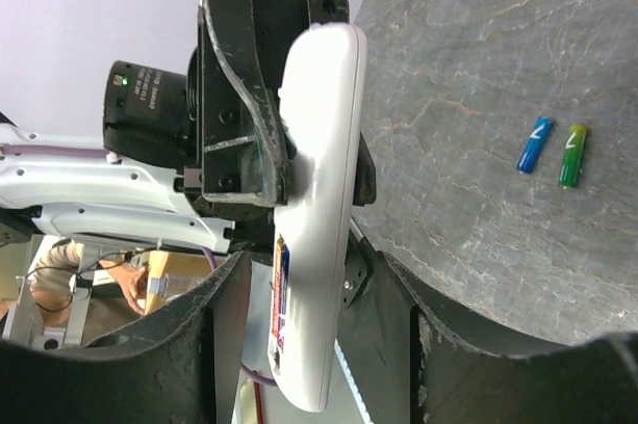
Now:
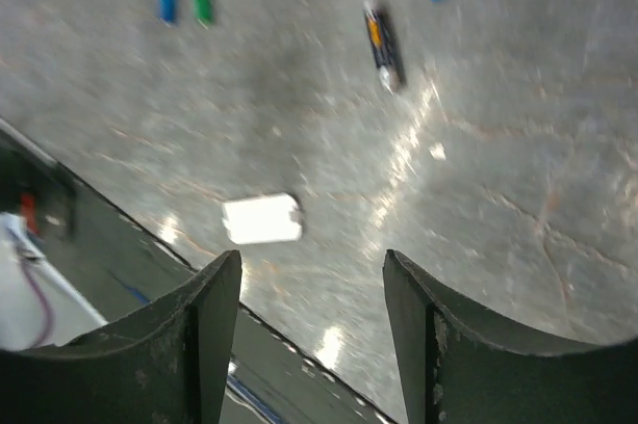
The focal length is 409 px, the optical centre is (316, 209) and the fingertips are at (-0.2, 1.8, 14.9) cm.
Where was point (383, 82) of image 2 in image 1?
out of view
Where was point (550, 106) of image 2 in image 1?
out of view
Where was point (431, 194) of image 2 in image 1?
out of view
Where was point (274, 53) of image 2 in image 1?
out of view
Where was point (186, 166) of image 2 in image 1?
[494, 298]
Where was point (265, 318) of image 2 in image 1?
out of view
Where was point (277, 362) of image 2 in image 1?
out of view
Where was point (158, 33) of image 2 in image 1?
[507, 175]
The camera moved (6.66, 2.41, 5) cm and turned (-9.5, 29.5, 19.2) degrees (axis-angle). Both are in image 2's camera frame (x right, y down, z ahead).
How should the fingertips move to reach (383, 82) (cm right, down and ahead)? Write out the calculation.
Same point in image 1: out of view, so can't triangulate
Depth by eye ≈ 19.7 cm
Right of the camera = (x − centre x) × depth ÷ focal length = (383 − 316) × 19.7 ÷ 409 = 3.2 cm
Down from the camera = (y − centre y) × depth ÷ focal length = (82 − 209) × 19.7 ÷ 409 = -6.1 cm
Offset = (right, down, depth) − fingertips = (3.2, -6.1, 19.7) − (-0.2, 1.8, 14.9) = (3.4, -7.9, 4.8) cm
Is that point where the fingertips would close? no
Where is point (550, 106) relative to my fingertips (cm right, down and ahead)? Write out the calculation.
Same point in image 1: out of view, so can't triangulate
Depth by eye ≈ 16.7 cm
Right of the camera ≈ 9.7 cm
Down from the camera ≈ -4.3 cm
Offset = (right, down, depth) − fingertips = (9.7, -4.3, 16.7) − (-0.2, 1.8, 14.9) = (9.9, -6.1, 1.8) cm
Is that point where the fingertips would close? no
